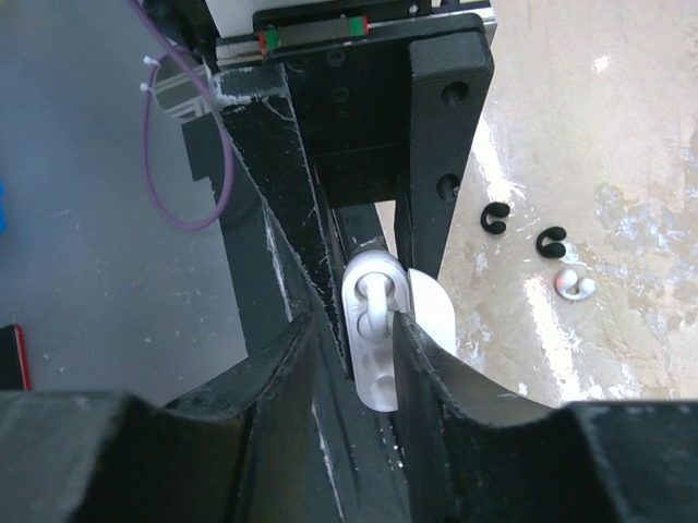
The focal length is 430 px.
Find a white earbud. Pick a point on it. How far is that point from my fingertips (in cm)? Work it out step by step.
Where the fingertips would meet: at (353, 319), depth ≈ 14.9 cm
White earbud: at (575, 289), depth ≈ 34.4 cm
Forward = object depth - fingertip depth = 34.4 - 14.9 = 19.5 cm
Right of the fingertips ≈ 17.7 cm
Down from the fingertips ≈ -0.1 cm
Straight-line distance = sqrt(forward^2 + right^2 + down^2) = sqrt(19.5^2 + 17.7^2 + (-0.1)^2) = 26.3 cm
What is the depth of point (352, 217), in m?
0.396
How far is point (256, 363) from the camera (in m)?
0.096
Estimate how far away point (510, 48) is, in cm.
38.3
